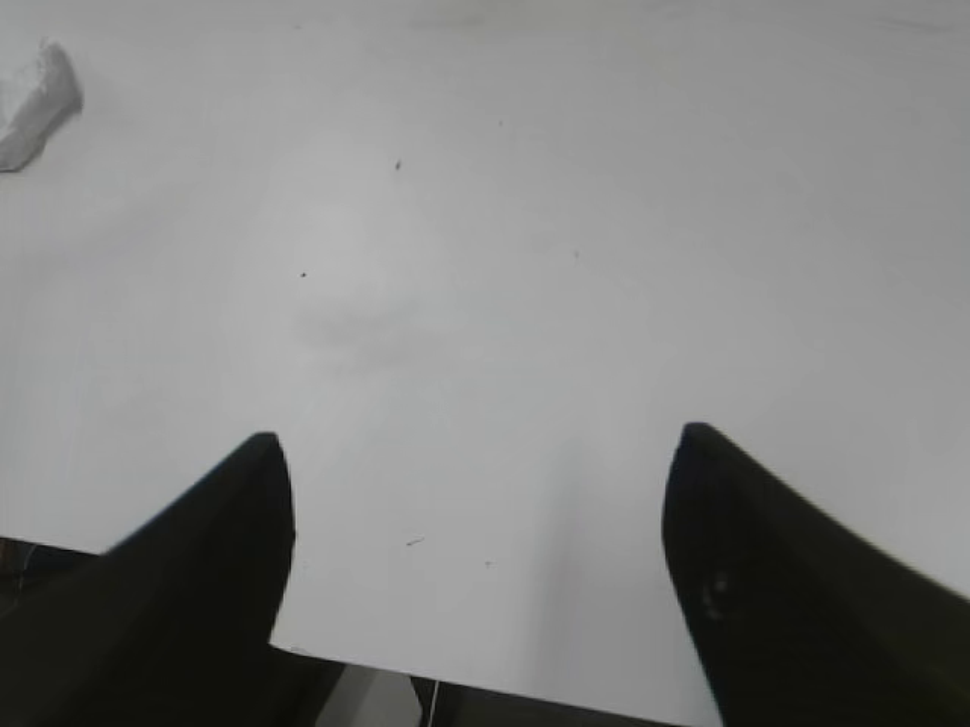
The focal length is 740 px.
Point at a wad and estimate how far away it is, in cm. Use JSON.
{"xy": [34, 103], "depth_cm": 32.5}
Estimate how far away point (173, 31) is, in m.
0.347
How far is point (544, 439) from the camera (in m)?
0.321
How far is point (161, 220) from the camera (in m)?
0.337
